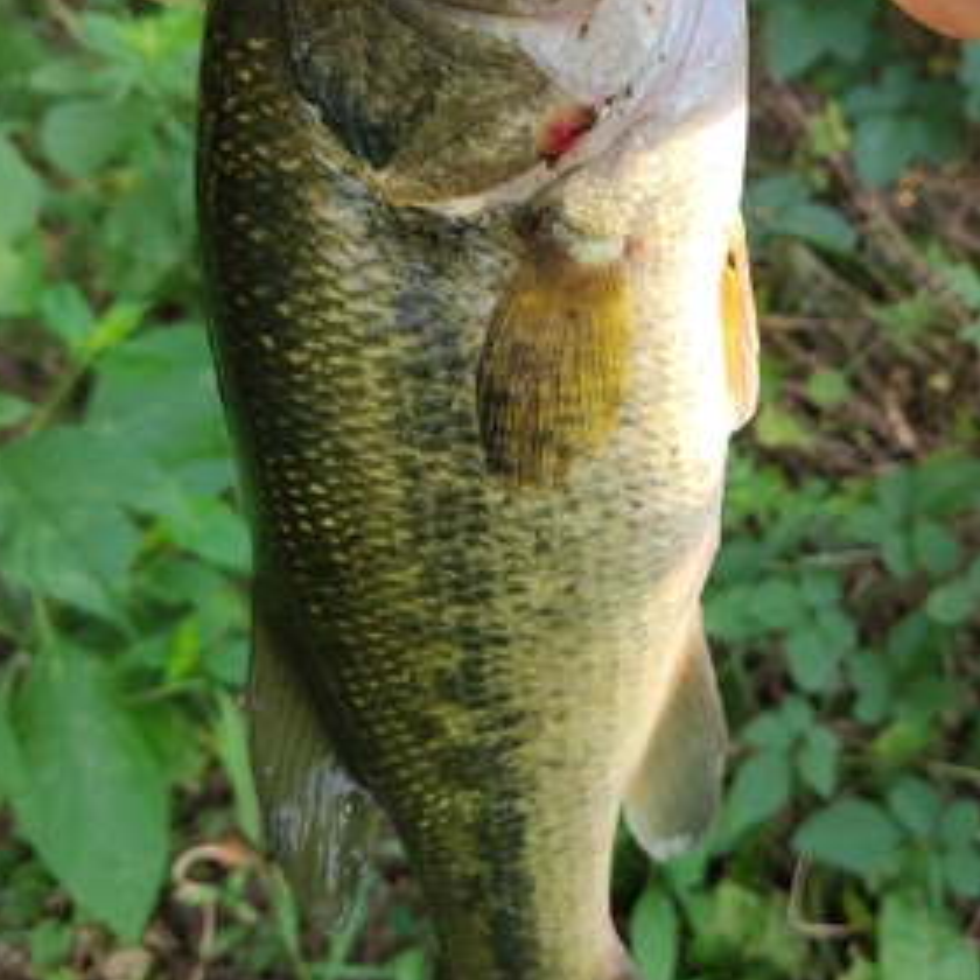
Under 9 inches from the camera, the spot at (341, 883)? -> nope
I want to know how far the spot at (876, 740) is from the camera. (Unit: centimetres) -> 59.9
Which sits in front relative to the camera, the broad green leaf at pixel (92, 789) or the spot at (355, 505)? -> spot at (355, 505)
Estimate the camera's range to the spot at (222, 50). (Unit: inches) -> 13.0
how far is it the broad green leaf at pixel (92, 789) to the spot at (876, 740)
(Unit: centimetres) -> 28.0
